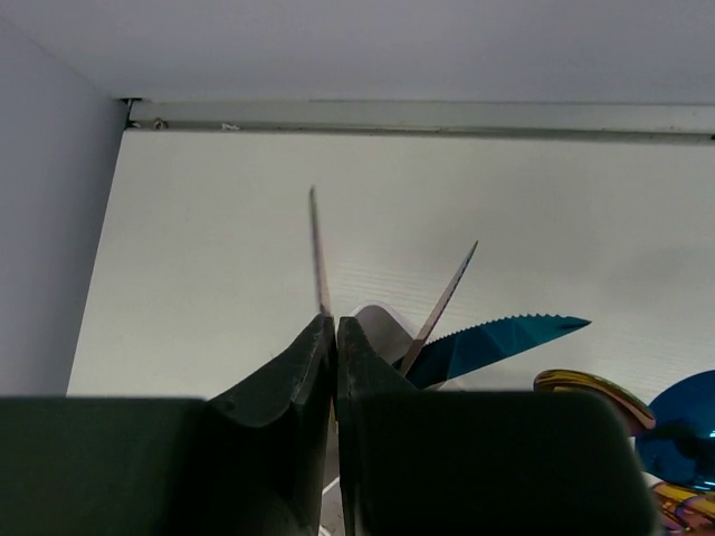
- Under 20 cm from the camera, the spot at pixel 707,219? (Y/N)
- N
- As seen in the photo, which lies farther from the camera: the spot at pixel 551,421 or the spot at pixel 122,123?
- the spot at pixel 122,123
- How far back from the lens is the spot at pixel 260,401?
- around 7.6 cm
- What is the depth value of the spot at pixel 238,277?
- around 35.3 cm
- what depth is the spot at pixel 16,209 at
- around 36.1 cm
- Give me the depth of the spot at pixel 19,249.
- around 36.7 cm
